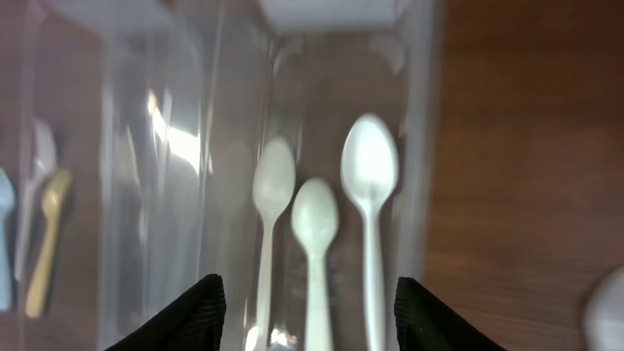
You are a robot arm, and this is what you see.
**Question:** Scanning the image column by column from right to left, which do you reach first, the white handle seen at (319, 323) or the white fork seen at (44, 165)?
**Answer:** the white handle

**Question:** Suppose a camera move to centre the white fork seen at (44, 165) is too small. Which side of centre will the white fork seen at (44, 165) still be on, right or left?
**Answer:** left

